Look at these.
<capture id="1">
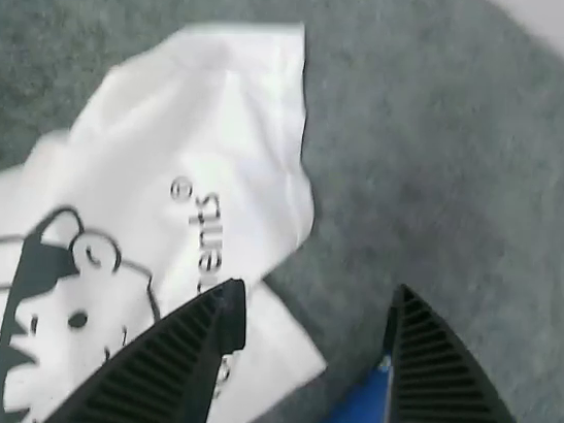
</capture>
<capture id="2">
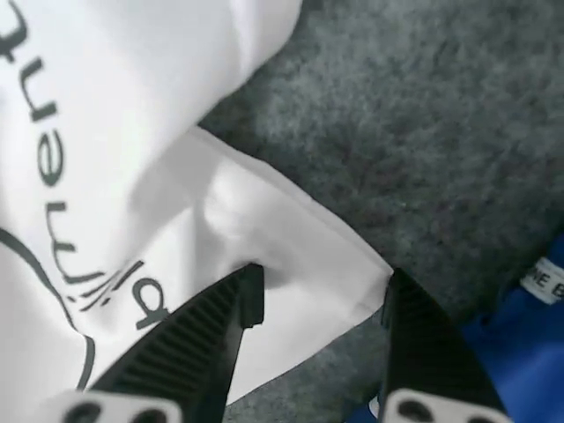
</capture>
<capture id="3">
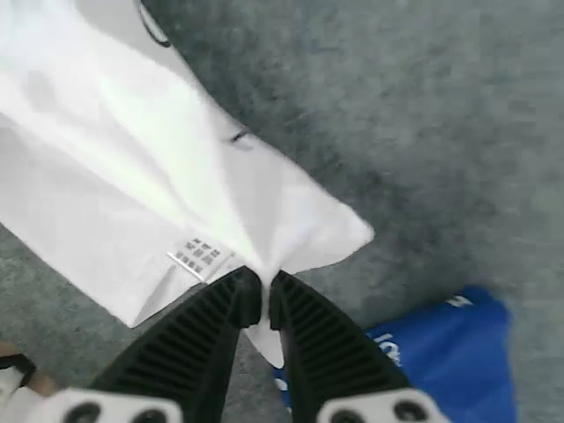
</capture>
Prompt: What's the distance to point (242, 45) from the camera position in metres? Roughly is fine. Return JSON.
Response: {"answer_m": 0.23}

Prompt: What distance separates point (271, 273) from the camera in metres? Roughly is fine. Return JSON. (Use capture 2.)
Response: {"answer_m": 0.13}

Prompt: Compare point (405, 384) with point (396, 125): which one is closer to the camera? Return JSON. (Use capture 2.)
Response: {"answer": "point (405, 384)"}

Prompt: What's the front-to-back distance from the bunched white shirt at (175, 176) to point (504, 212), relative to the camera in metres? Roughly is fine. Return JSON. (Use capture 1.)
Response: {"answer_m": 0.06}

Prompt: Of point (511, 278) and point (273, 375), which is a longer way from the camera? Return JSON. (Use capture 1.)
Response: {"answer": "point (511, 278)"}

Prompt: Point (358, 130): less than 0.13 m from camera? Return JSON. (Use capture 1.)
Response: {"answer": false}

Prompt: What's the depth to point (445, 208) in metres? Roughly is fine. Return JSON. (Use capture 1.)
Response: {"answer_m": 0.31}

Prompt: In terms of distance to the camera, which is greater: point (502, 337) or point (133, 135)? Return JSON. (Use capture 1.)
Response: {"answer": "point (502, 337)"}

